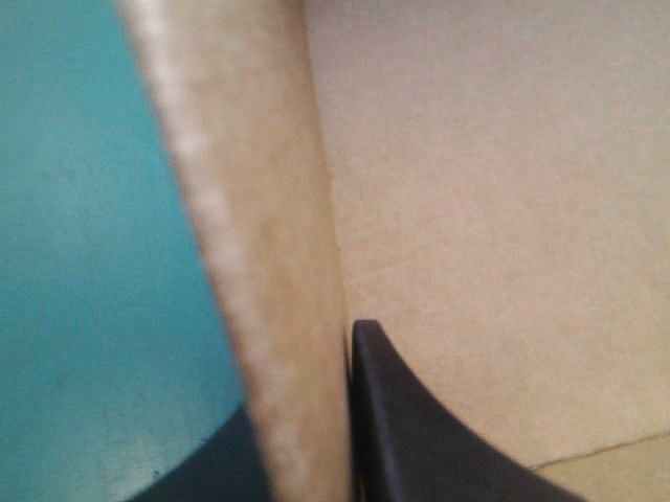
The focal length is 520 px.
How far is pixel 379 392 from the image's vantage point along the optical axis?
85 mm

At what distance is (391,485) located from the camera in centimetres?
6.1
